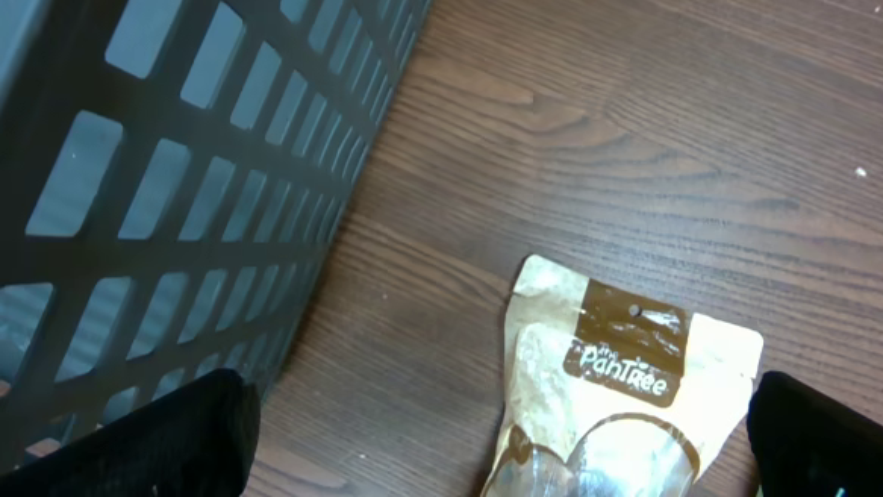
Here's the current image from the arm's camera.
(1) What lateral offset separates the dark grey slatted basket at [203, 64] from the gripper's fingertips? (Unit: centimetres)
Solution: left 7.1
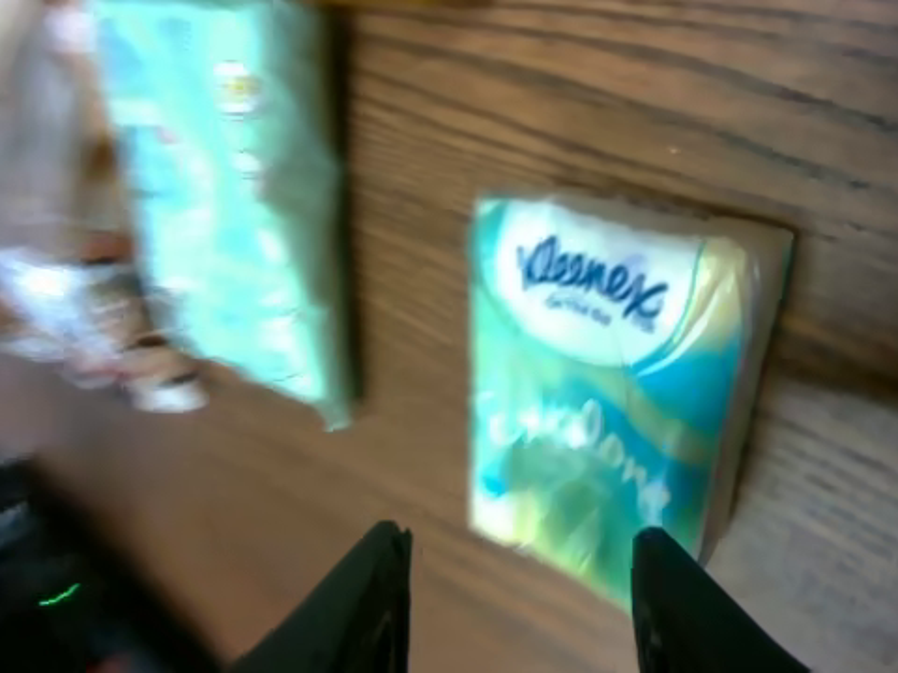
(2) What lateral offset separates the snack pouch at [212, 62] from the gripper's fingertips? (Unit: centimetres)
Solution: left 7.3
